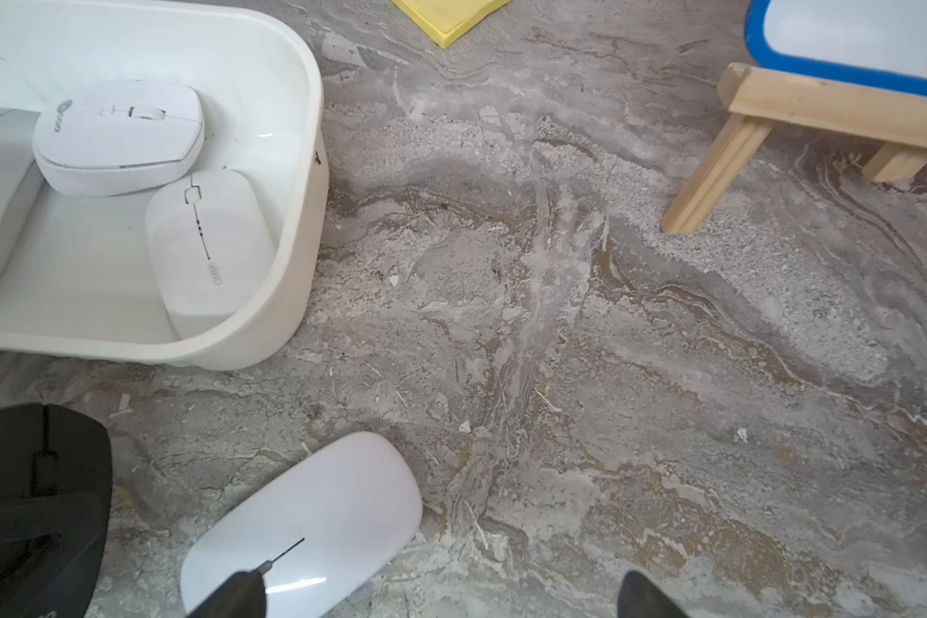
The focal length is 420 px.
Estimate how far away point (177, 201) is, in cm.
22.7
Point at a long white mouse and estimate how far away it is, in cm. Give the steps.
Location: (334, 517)
Endpoints: (261, 489), (344, 598)
Apparent size = √((344 − 261)² + (598 − 489)²) = 137 px
Actual size ≈ 5.8 cm
Depth = focal length × actual size ÷ apparent size = 420 × 5.8 ÷ 137 = 17.8 cm
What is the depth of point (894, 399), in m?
0.224
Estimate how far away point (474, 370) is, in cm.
22.7
